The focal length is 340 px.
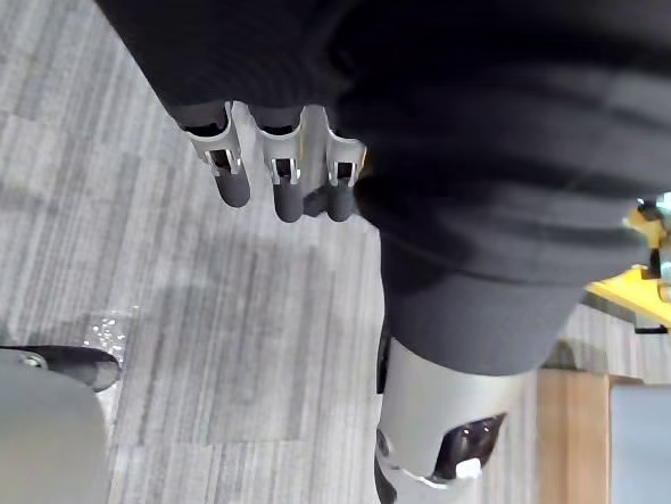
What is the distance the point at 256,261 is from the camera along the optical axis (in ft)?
2.258

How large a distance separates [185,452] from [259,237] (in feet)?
1.283

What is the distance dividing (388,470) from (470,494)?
1090 millimetres

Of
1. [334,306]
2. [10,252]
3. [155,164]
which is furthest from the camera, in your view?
[334,306]

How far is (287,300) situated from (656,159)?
2.278ft

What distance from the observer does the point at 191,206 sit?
0.639 meters

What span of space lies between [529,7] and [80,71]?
0.744m

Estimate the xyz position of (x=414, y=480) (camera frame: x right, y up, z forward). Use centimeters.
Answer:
(2.1, -6.1, 9.0)

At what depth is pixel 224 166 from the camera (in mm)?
157

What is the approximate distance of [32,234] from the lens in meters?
0.517

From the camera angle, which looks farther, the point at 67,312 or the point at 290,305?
the point at 290,305

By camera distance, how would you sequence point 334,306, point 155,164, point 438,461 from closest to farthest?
point 438,461, point 155,164, point 334,306

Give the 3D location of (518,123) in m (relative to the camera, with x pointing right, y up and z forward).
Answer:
(0.023, 0.016, 0.042)

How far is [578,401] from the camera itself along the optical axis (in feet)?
3.362

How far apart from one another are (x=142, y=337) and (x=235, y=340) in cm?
14.8

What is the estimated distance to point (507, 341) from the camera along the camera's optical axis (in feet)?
0.194

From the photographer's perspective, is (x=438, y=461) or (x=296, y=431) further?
(x=296, y=431)

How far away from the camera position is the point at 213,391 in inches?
23.83

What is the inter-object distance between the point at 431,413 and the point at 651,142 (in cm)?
6.1

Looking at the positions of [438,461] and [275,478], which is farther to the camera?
[275,478]

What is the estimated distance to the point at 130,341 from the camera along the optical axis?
55.5 cm

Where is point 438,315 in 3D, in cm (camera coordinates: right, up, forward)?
(1.8, -1.2, 6.1)

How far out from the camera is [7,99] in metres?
0.528
